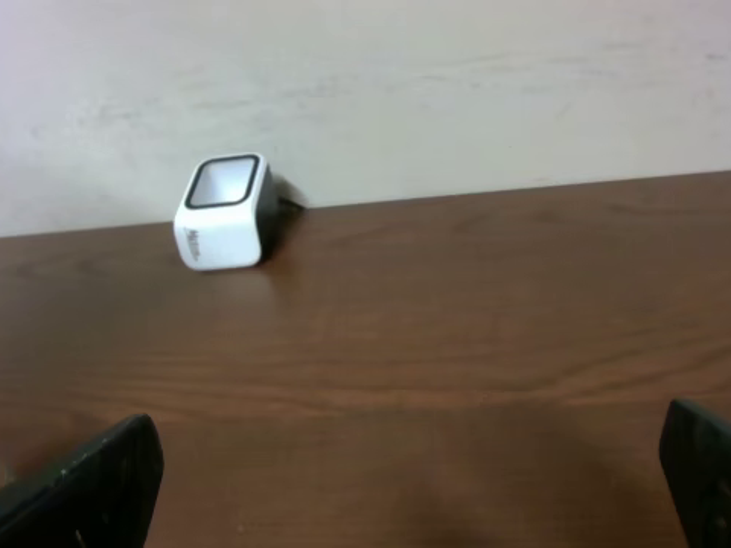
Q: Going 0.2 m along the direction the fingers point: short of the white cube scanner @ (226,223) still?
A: Yes
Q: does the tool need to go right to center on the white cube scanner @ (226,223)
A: No
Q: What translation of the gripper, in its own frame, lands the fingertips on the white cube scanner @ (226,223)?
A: 0.172 m left; 0.083 m down; 0.377 m forward
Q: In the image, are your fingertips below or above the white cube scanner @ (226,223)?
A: Below
